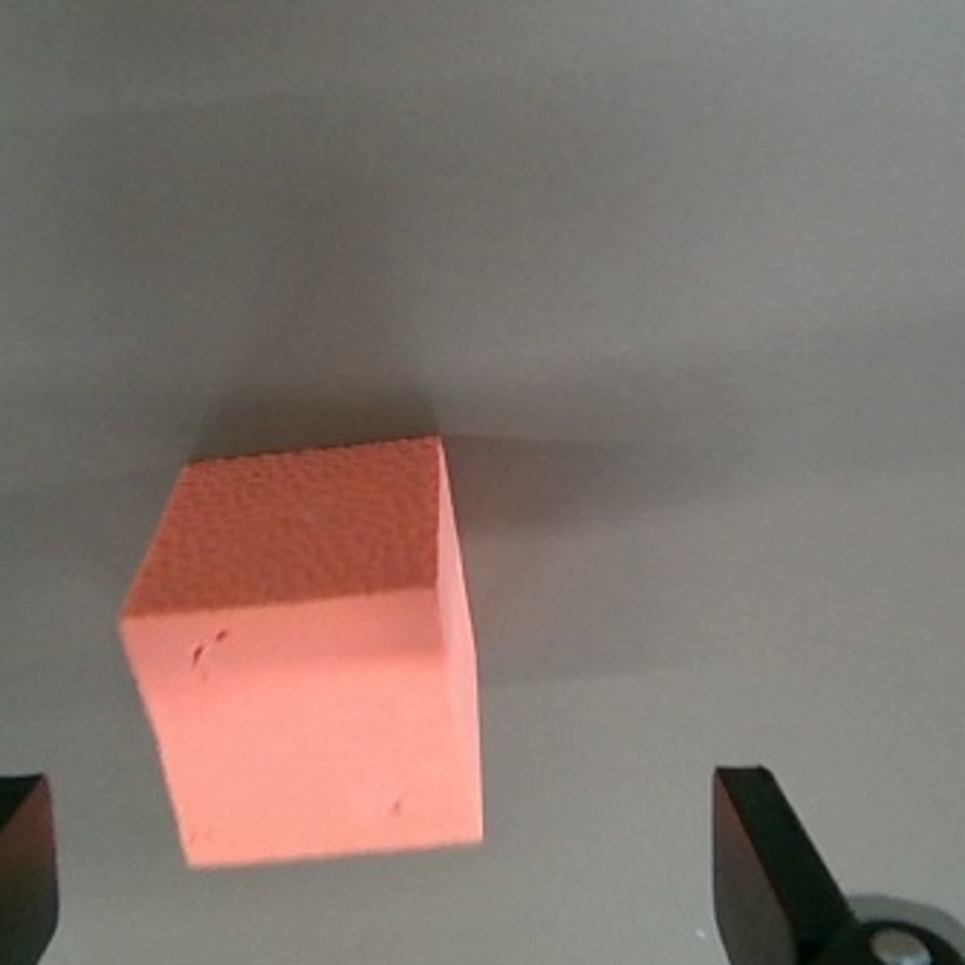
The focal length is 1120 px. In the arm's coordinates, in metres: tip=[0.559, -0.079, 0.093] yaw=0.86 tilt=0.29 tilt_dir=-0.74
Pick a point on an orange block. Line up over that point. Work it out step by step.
Orange block: at (299, 645)
Spot straight below the gripper: (398, 610)
Error right in the image ~ -0.018 m
Error up in the image ~ -0.008 m
Image right, in the arm's axes = (cos(yaw), sin(yaw)) = (cos(0.86), sin(0.86)) = (0.652, 0.758)
Image up, in the arm's axes = (-sin(yaw), cos(yaw)) = (-0.758, 0.652)
Move = error right * image right + error up * image up = -0.018 * (0.652, 0.758) + (-0.008) * (-0.758, 0.652) = (-0.006, -0.019) m
New position = tip + move = (0.559, -0.079) + (-0.006, -0.019) = (0.553, -0.098) m
Distance to move = sqrt((-0.006)**2 + (-0.019)**2) = 0.01992 m
Lined up before moving (within 0.02 m)? 0.01992 < 0.02, so yes
